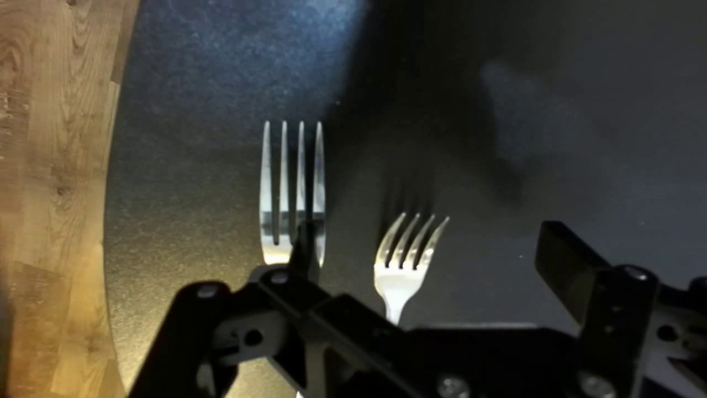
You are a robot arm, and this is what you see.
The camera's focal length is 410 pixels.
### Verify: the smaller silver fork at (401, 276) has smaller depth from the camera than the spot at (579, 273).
No.

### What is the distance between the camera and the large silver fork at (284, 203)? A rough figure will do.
Approximately 0.17m.

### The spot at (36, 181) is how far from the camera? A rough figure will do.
Approximately 1.01m.

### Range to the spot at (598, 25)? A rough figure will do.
Approximately 0.14m.

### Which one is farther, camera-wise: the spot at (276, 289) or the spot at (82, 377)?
The spot at (82, 377).

